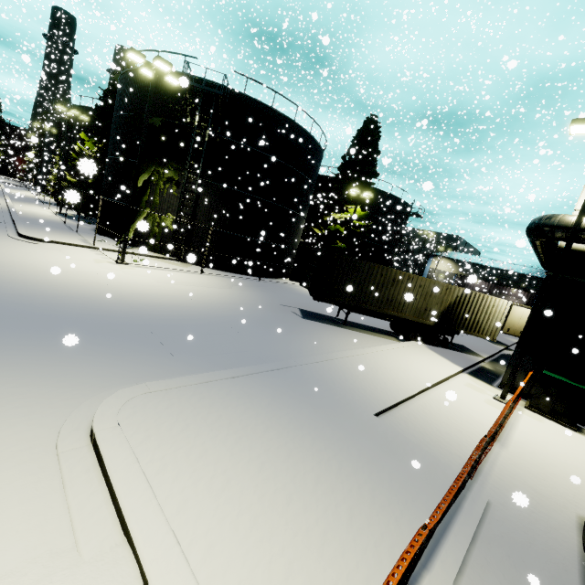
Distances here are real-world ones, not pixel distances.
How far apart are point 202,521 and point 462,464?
5583 millimetres

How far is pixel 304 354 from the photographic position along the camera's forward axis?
10469 mm

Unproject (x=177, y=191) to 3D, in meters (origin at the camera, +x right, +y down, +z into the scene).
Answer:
(-8.05, -7.08, 20.52)

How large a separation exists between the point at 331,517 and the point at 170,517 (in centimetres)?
209

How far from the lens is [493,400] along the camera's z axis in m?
10.7

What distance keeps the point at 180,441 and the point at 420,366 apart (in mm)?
10186

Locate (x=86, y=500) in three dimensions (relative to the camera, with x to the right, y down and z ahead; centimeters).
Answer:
(-248, 250, 352)

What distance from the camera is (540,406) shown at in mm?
10578

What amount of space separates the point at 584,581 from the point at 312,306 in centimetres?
1549

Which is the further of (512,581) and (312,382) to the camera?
(312,382)

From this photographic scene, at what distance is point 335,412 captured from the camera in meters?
6.66

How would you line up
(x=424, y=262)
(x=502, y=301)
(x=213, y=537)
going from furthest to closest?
(x=424, y=262) > (x=502, y=301) > (x=213, y=537)

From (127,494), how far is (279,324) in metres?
9.89

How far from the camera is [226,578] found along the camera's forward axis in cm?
298

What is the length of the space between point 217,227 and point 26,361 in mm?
16724

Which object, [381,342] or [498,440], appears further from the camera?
[381,342]

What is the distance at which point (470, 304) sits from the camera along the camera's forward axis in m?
16.0

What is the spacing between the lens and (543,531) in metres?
5.02

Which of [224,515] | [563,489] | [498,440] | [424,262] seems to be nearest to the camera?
[224,515]

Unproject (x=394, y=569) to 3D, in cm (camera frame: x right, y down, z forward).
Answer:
(86, 232, 246)

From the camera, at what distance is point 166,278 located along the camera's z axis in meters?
15.5

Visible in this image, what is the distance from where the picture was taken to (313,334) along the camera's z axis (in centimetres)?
1320

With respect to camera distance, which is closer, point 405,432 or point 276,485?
point 276,485
